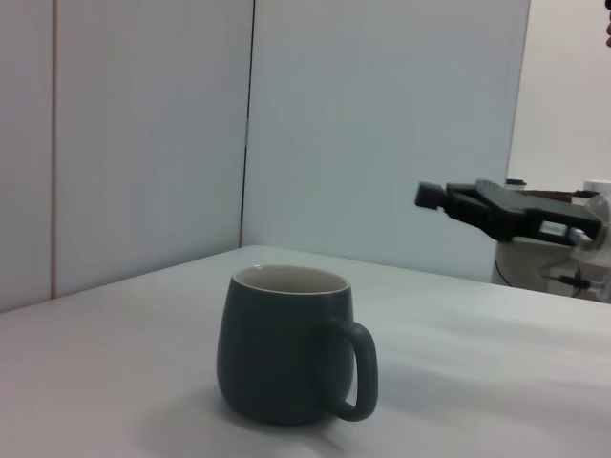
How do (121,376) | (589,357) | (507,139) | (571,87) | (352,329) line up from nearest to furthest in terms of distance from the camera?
(352,329) < (121,376) < (589,357) < (507,139) < (571,87)

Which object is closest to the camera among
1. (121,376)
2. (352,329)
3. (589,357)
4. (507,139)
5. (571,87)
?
(352,329)

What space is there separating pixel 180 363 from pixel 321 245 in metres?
0.45

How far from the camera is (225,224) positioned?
2.746 ft

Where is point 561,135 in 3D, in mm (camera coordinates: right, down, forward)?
(872, -318, 1950)

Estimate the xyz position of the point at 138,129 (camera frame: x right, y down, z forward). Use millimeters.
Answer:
(-175, -112, 639)

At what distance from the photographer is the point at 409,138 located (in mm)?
775

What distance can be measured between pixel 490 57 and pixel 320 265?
33.7 cm

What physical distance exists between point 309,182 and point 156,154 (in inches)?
9.75

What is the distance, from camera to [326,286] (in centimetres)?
37.1

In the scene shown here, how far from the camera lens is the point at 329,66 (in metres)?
0.80

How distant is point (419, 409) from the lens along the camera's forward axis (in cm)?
37.0

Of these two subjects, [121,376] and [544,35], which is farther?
[544,35]

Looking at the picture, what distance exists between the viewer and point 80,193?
1.877 ft

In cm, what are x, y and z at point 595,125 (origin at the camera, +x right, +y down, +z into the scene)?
(96.0, -34.5, 190.7)

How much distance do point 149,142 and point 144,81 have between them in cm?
6.7

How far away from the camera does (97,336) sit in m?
0.47

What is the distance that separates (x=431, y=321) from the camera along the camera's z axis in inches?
22.12

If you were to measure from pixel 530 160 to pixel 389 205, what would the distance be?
138.7cm

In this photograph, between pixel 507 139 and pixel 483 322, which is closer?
pixel 483 322

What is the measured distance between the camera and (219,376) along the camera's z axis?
356 mm

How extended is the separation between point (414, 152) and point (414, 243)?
124 mm

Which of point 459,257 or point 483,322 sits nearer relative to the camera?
point 483,322
